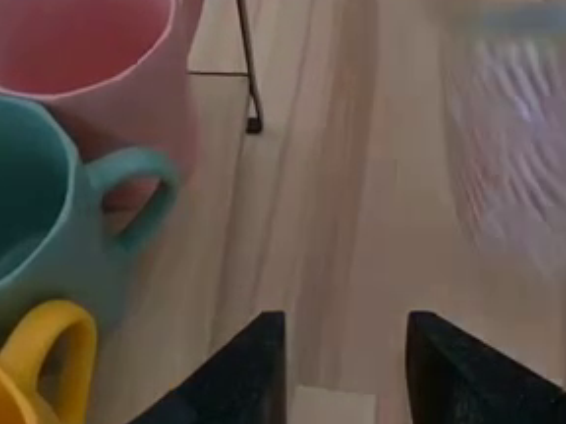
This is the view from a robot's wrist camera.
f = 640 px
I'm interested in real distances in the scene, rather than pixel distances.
Let me check the distance from the spot at pixel (x=454, y=275) to the spot at pixel (x=437, y=232). No need to be exact. Tell me briefly.
=> The distance is about 28 mm.
Depth check: which is nearer the camera, the spot at pixel (x=140, y=42) or the spot at pixel (x=217, y=150)? Tell me briefly.
=> It looks like the spot at pixel (x=140, y=42) is nearer.
how far between the spot at pixel (x=217, y=150) and the spot at pixel (x=140, y=42)
No need to be exact. Tell me briefly.
=> That's roughly 72 mm.
In terms of depth, which comes first from the camera: the spot at pixel (x=437, y=232) or the spot at pixel (x=16, y=77)? Tell me briefly.
=> That's the spot at pixel (x=16, y=77).
What depth would a depth sensor at the camera report for the spot at pixel (x=454, y=275)? No need to be exact. Tell me briefly.
=> 346 mm from the camera.
